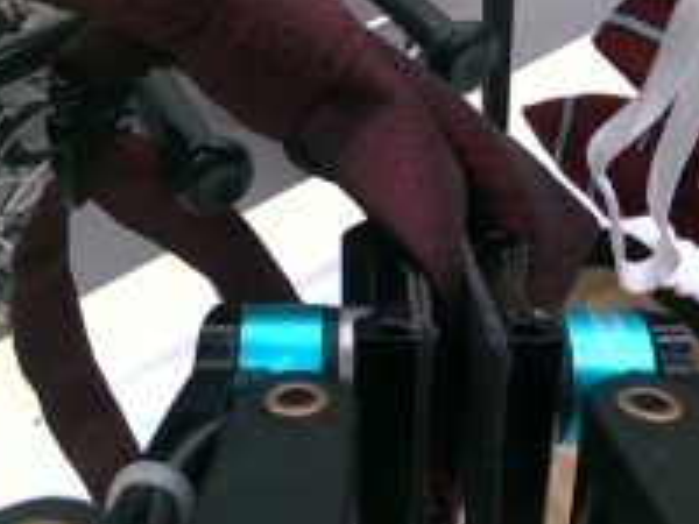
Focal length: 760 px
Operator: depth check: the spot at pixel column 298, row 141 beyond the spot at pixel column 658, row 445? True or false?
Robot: true
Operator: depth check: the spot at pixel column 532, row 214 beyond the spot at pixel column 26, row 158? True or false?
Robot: false
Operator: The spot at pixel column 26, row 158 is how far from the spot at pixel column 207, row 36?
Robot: about 59.5 inches
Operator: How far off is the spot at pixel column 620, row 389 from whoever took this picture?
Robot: about 2.9 inches
